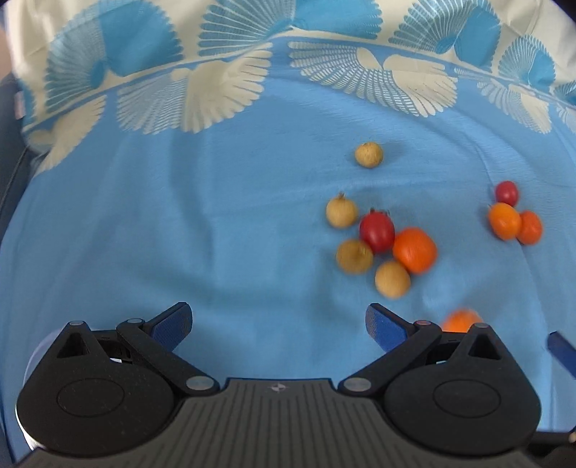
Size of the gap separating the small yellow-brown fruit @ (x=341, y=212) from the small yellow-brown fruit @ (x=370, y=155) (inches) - 2 inches
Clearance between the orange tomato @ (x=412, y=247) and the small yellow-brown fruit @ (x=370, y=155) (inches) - 3 inches
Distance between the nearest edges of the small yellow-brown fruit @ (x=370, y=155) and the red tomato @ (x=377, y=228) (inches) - 2 inches
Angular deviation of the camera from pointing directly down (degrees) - 25 deg
